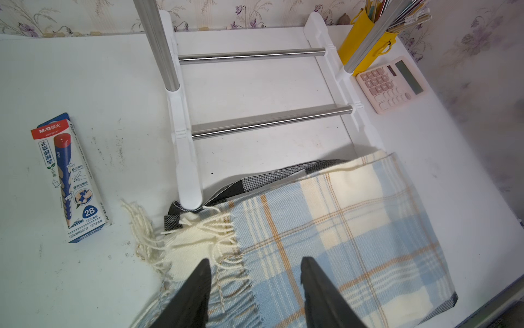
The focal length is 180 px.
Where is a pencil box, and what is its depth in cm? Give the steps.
Pixel: (68, 176)
Endpoints: (52, 121), (89, 235)
Span in pixels = sqrt((89 - 52)^2 + (235 - 121)^2) = 120 px
Actual span: about 18.5 cm
Depth = focal length * actual span / span in pixels = 180 * 18.5 / 120 = 27.8 cm
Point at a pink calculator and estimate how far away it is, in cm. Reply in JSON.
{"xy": [393, 85], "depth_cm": 47.3}
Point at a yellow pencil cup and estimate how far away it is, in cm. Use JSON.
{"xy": [353, 39], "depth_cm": 43.0}
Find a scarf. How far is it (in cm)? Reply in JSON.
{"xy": [326, 227], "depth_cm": 31.3}
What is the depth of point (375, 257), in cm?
31.6
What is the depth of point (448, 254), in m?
0.377
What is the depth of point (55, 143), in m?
0.283
